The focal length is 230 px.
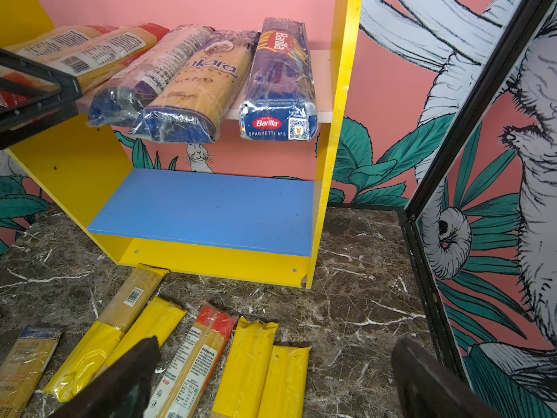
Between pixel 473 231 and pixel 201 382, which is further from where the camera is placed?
pixel 473 231

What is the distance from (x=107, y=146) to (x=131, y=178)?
9.0cm

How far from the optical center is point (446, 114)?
55.3cm

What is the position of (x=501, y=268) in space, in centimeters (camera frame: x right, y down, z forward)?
(40.8, 10.1, 43.6)

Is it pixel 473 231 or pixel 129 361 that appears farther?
pixel 473 231

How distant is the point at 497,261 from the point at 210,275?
23.65 inches

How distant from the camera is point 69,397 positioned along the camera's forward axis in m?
0.402

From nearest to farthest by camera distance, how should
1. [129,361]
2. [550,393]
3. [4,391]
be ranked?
[129,361] → [550,393] → [4,391]

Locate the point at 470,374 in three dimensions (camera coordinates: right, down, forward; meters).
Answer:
(0.395, 0.318, 0.483)

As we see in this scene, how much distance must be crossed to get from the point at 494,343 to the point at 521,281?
126 mm

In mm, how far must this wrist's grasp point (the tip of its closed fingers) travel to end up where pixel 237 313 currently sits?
472

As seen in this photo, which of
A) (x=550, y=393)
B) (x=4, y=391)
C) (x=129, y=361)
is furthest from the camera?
(x=4, y=391)

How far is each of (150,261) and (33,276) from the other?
30.0 centimetres

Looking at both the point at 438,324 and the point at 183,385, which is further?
the point at 438,324

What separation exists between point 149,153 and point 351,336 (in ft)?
2.382

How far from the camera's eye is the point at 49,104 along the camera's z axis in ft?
0.607

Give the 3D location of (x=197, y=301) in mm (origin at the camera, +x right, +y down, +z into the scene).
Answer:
(-192, 203, 544)

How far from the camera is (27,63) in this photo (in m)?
0.172

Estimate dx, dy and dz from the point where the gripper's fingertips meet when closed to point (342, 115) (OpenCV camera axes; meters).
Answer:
(0.071, -0.148, 0.166)

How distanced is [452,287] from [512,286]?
161mm

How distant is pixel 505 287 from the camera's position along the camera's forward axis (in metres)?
0.422

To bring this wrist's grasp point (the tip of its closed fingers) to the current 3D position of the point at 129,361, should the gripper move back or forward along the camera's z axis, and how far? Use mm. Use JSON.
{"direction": "back", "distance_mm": 18}

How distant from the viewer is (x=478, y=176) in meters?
0.514

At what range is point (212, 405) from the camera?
41.9 centimetres

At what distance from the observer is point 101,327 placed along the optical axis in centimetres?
47.2

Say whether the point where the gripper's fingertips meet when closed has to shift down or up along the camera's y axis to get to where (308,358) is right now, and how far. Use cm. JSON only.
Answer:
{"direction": "down", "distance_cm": 21.7}

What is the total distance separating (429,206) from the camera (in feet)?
2.269
